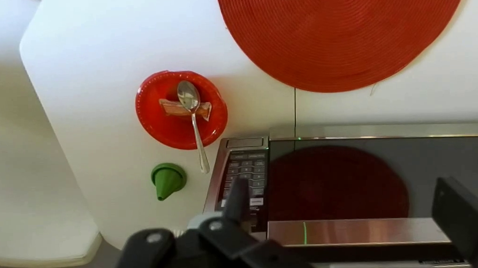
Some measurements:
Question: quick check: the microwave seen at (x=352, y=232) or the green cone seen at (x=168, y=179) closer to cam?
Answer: the microwave

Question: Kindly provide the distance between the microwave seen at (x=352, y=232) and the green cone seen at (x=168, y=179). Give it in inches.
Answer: 16.0 inches

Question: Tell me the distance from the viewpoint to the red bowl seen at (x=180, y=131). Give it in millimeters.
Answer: 618 millimeters

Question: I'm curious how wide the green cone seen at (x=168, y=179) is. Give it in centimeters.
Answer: 6.6 centimeters

